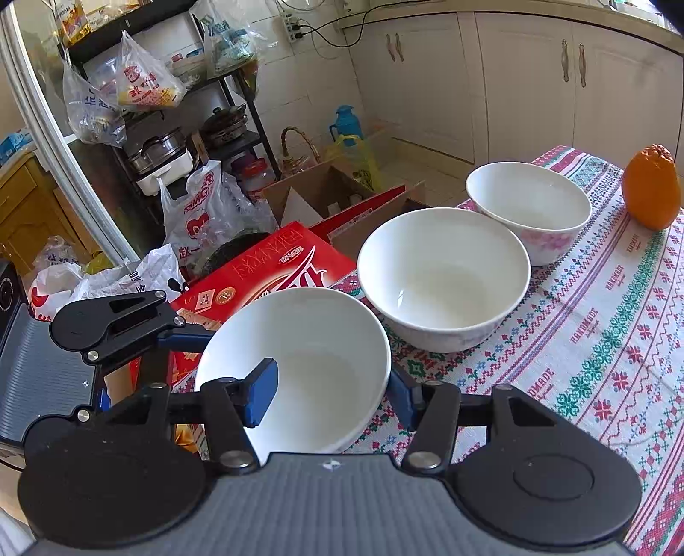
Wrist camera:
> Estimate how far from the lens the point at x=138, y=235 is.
about 110.5 cm
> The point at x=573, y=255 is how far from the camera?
about 22.4 cm
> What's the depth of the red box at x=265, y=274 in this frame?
about 53.9 cm
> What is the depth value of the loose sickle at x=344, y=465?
not found
